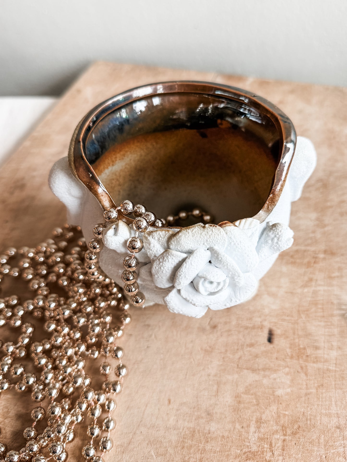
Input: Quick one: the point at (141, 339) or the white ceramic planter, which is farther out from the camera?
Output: point at (141, 339)
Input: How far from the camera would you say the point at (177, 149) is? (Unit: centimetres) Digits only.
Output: 33.8
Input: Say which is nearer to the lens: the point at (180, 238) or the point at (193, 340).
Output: point at (180, 238)
